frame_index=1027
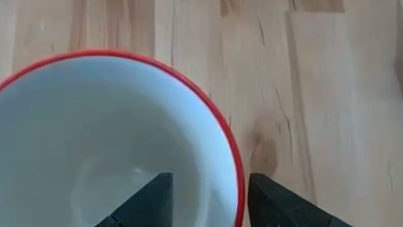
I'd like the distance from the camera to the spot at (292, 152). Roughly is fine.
21 centimeters

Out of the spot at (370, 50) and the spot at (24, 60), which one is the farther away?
the spot at (370, 50)

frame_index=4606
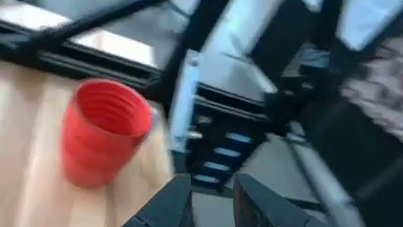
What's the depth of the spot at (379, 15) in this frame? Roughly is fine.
217 centimeters

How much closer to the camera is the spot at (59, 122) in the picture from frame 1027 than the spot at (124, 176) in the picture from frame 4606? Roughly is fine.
31 centimeters

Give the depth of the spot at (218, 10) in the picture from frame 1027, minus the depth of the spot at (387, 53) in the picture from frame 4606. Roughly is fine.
-189 centimeters

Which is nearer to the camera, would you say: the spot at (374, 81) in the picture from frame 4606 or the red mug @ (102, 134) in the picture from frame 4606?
the red mug @ (102, 134) in the picture from frame 4606

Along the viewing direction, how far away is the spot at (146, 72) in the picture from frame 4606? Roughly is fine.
59 centimeters

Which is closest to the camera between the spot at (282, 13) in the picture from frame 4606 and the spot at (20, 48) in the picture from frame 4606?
the spot at (20, 48) in the picture from frame 4606

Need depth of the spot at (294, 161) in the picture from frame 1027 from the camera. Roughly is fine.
21 centimeters

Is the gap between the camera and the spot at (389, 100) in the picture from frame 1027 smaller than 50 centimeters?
yep

